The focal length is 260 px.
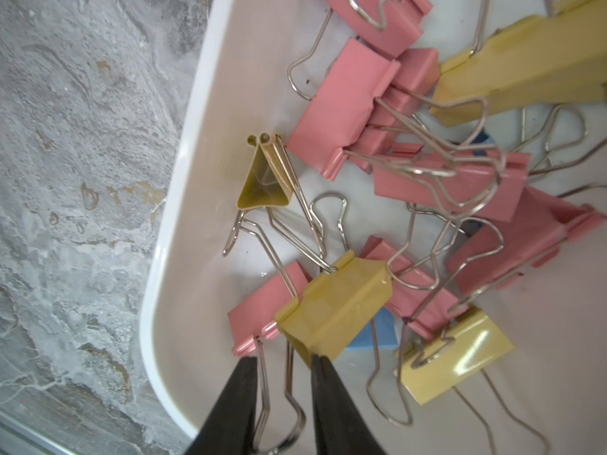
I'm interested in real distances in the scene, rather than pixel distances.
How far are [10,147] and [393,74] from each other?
0.231 meters

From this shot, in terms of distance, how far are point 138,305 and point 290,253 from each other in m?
0.113

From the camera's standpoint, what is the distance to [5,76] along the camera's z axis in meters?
0.143

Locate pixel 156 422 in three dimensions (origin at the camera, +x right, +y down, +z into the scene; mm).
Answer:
(-111, 137, 187)

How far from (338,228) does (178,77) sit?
4.64 inches

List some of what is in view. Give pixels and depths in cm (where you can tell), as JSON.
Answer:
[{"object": "yellow clip", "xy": [335, 311], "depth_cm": 10.2}, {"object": "box", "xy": [173, 220], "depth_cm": 8.2}, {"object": "clips", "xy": [450, 185]}]

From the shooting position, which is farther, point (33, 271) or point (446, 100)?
point (33, 271)

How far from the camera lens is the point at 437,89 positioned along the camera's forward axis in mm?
115

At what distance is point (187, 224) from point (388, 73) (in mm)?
94

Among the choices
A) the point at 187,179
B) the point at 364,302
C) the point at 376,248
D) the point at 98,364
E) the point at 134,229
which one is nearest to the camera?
the point at 187,179

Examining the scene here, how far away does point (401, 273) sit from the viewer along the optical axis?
0.424 feet

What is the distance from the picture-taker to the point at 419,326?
133 millimetres

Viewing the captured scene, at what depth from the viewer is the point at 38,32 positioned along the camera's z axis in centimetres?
13.6

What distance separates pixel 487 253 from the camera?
0.120 meters

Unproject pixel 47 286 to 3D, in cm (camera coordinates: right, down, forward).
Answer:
(-18.4, 4.0, 17.1)

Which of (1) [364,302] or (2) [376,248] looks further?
(2) [376,248]

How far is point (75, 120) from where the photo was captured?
0.475ft

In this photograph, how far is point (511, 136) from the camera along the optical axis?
12.7cm
